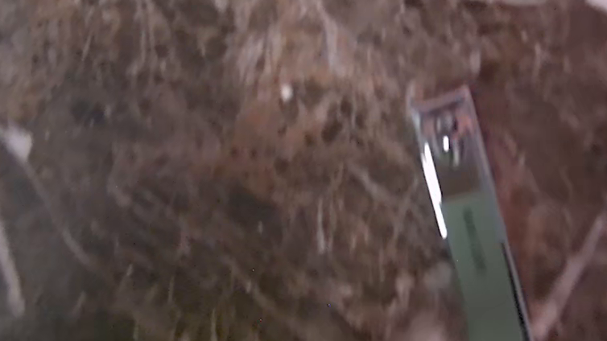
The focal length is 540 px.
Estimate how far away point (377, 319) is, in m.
0.125
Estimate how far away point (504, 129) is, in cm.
11.7
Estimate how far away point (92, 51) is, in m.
0.133
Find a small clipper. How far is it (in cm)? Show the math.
Location: (453, 155)
Edges: (446, 242), (504, 227)
Span in the image = sqrt((504 - 446)**2 + (242 - 227)**2) = 60 px
Physical span ~ 1.2 cm
Distance from the camera = focal length * physical span / span in the image = 540 * 1.2 / 60 = 10.8 cm
